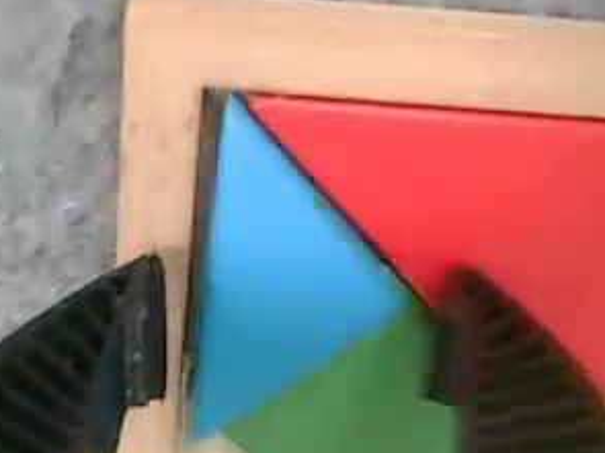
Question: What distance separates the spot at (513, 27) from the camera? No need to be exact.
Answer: 12 cm

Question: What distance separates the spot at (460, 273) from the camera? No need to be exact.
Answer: 13 cm

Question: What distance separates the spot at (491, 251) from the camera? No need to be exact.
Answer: 13 cm

